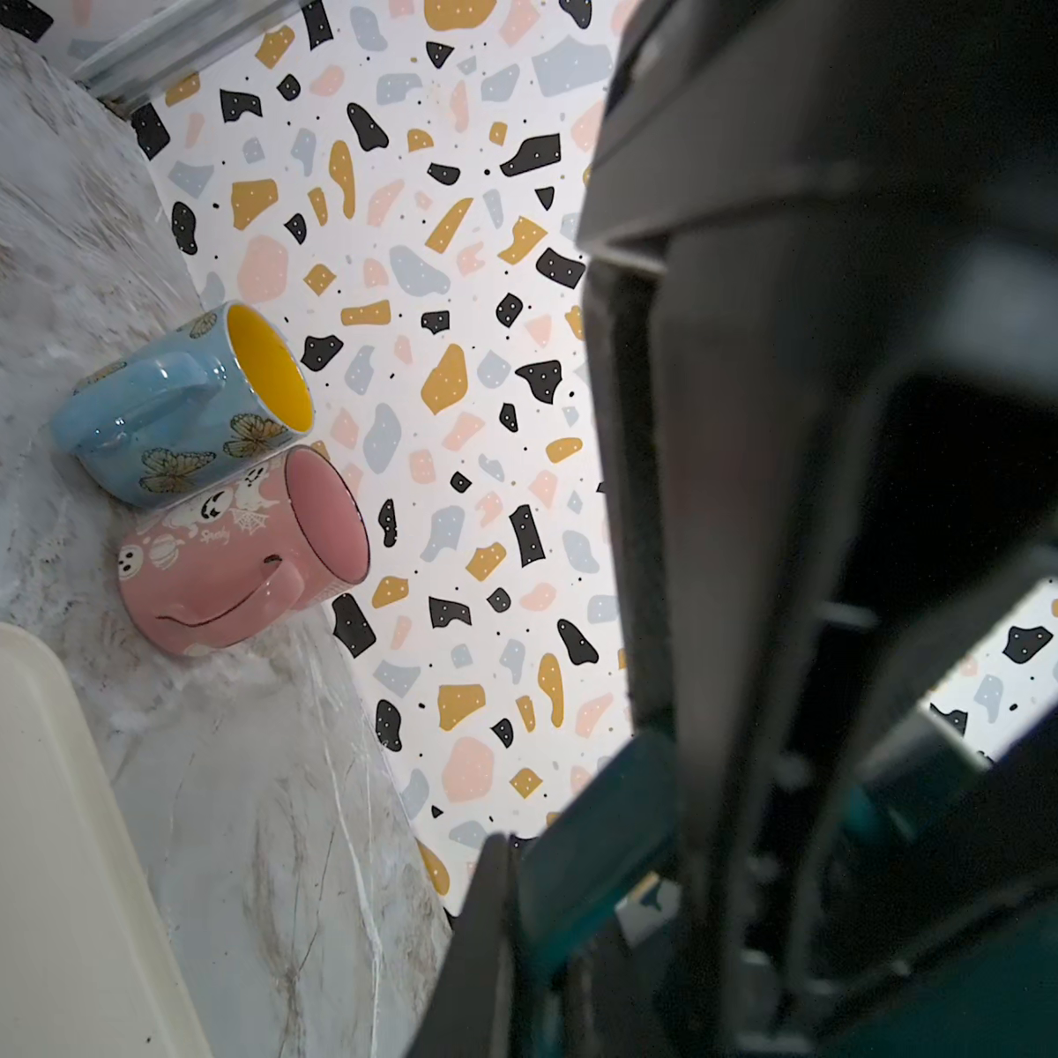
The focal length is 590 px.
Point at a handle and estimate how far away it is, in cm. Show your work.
Position in the image: (153, 383)
Endpoints: (55, 440), (199, 361)
Size in the image = sqrt((199 - 55)**2 + (440 - 361)**2) = 164 px
Real size ~ 7.9 cm
Depth = focal length * real size / size in the image = 590 * 7.9 / 164 = 28.4 cm
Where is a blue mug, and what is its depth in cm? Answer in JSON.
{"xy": [200, 406], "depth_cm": 33.1}
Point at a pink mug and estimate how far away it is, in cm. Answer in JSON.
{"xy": [259, 545], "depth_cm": 32.2}
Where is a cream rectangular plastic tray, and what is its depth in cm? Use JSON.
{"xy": [6, 945], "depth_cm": 22.4}
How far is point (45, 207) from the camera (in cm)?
40.6
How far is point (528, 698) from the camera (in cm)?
58.2
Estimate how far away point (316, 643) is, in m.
0.516
